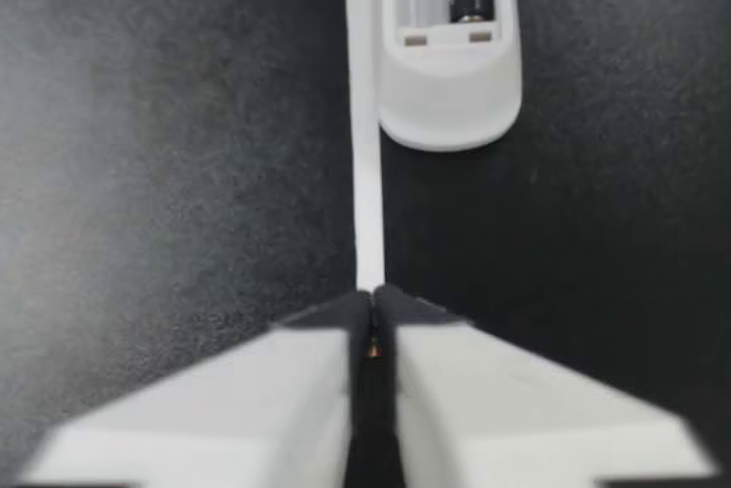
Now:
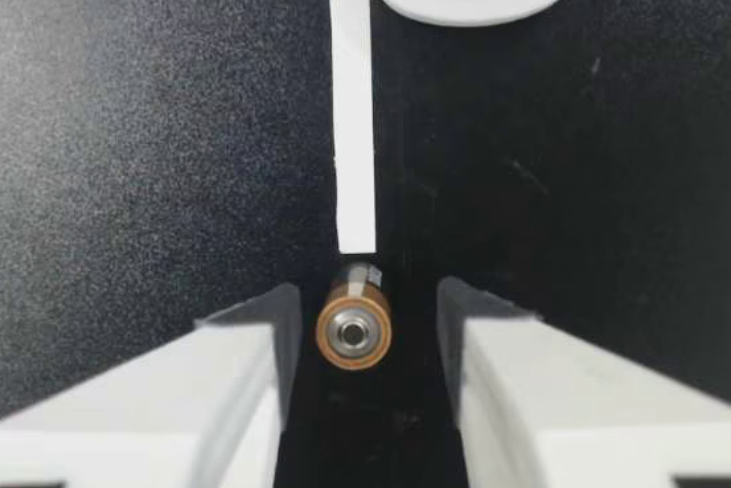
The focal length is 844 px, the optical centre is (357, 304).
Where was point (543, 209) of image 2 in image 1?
[504, 276]
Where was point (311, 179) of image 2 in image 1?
[339, 255]
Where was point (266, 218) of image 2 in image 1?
[307, 283]
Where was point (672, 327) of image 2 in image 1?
[603, 361]
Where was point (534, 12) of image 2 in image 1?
[490, 140]
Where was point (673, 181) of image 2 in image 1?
[594, 255]
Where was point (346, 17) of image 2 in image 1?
[364, 148]
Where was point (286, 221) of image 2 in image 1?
[321, 285]
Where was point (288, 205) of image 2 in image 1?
[323, 274]
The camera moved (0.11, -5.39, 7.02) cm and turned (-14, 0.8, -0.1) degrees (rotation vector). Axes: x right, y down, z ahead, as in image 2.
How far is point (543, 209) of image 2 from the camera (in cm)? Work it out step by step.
In image 1: (504, 276)
Lens distortion: small
With the camera's turn undone = (504, 276) rotated by (14, -0.8, 0.1) degrees = (498, 64)
Shift in y = 64 - 209 = -145 px
Pixels from centre = 64 - 304 = -240 px
Depth = (focal length * move down - pixels from centre * move ahead) / shift = (844 * (-5.39) - (-240) * 7.02) / (-145) = (-4549.16 - (-1684.8)) / (-145) = -2864.36 / (-145) = 19.8 cm
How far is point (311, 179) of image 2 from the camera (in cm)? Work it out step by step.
In image 1: (339, 255)
Lens distortion: small
With the camera's turn undone = (339, 255) rotated by (14, -0.8, 0.1) degrees = (326, 41)
Shift in y = 41 - 179 = -138 px
Pixels from centre = 41 - 304 = -263 px
Depth = (focal length * move down - pixels from centre * move ahead) / shift = (844 * (-5.39) - (-263) * 7.02) / (-138) = (-4549.16 - (-1846.26)) / (-138) = -2702.9 / (-138) = 19.6 cm
